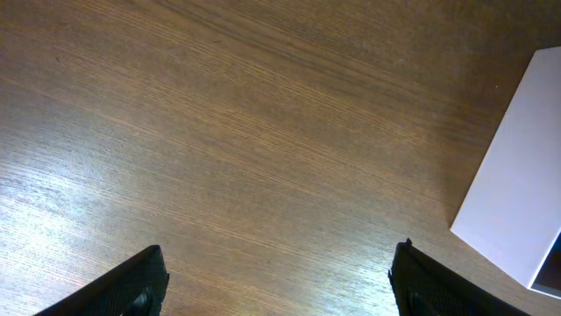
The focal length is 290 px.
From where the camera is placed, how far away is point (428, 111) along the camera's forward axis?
27.0cm

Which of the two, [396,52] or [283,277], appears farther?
[283,277]

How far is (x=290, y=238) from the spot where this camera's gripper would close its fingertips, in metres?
0.206

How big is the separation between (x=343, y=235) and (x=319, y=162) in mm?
83

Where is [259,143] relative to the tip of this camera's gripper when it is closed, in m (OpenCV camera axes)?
(-0.019, -0.048, 0.176)

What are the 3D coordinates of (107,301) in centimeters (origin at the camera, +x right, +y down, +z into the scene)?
(-4.0, 3.3, 6.5)

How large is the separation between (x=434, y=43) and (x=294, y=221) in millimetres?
213

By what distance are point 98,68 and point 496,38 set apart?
1.181 ft

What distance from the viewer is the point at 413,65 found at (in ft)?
0.853

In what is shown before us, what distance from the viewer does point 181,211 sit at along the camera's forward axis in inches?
11.18

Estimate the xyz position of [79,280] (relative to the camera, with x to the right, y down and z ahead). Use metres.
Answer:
(-0.213, 0.128, 0.297)

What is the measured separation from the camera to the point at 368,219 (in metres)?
0.294

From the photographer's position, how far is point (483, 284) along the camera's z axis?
0.318 m

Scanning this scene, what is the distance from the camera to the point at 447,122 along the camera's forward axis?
0.897 ft

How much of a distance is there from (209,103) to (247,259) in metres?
0.164

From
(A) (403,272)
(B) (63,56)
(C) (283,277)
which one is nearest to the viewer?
(A) (403,272)

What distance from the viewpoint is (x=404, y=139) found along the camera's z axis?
27.6 centimetres

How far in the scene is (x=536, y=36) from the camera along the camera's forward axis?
259mm

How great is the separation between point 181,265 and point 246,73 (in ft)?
0.678

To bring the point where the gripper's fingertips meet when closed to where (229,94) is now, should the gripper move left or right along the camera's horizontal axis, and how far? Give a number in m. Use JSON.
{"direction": "left", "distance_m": 0.047}

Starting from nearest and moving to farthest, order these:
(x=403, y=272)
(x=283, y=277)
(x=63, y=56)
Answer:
(x=403, y=272)
(x=63, y=56)
(x=283, y=277)

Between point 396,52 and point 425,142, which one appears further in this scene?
point 425,142

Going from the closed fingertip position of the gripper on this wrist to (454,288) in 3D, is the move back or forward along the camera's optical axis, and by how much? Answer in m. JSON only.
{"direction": "back", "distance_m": 0.031}

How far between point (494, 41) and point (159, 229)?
367 millimetres

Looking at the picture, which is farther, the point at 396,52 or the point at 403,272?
the point at 396,52

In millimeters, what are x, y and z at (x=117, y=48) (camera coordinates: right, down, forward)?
(-143, -96, 247)

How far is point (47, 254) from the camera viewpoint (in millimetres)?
289
